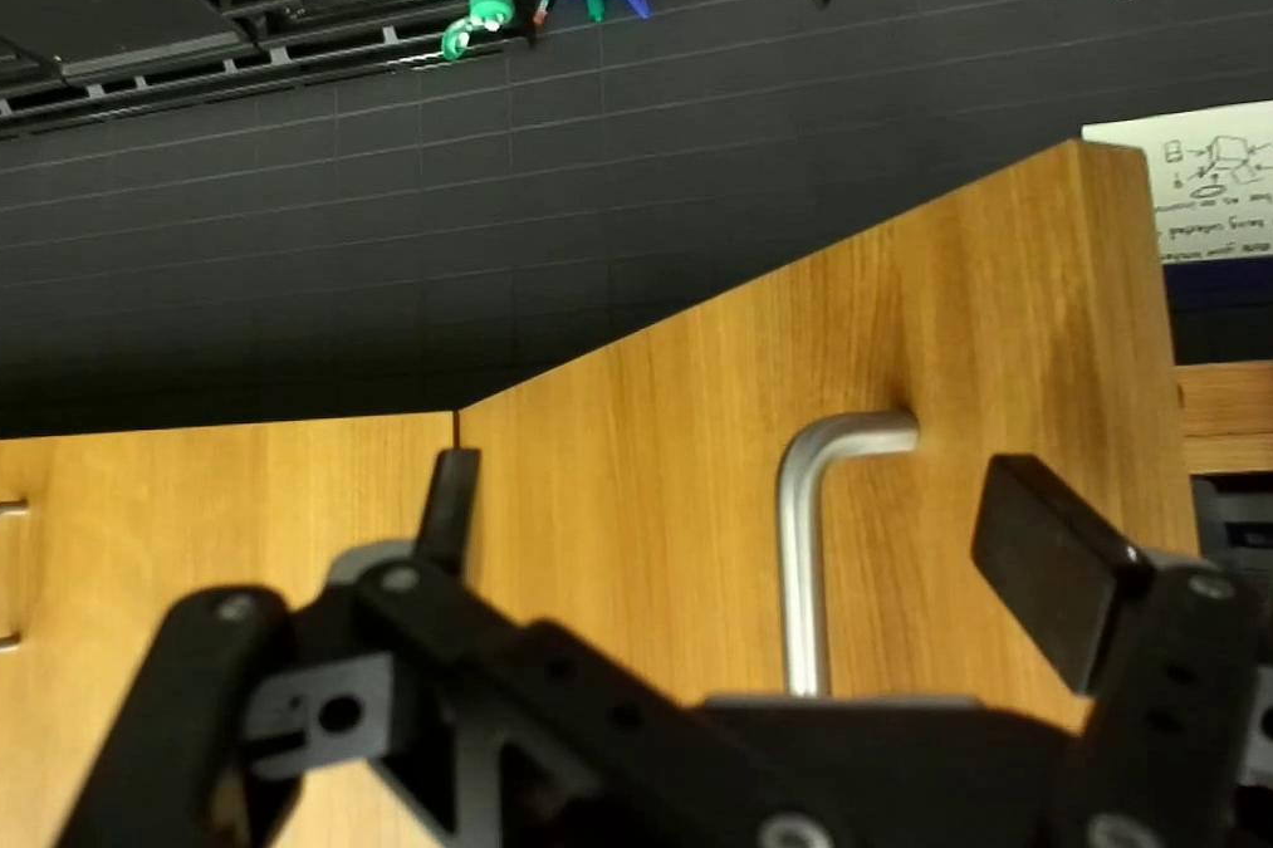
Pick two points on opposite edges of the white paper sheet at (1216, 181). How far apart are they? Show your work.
Actual span ≈ 12.3 cm
Opposite edges: (1209, 110), (1225, 257)
Span in the image = √((1225 - 1209)² + (257 - 110)²) = 148 px
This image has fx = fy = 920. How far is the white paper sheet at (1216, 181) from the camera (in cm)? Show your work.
Depth = focal length · actual span / span in the image = 920 · 12.3 / 148 = 76.5 cm
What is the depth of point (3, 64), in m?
0.990
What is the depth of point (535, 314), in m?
0.912
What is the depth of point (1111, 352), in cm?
16.7
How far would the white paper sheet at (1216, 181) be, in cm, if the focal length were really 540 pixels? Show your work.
Depth = focal length · actual span / span in the image = 540 · 12.3 / 148 = 44.9 cm
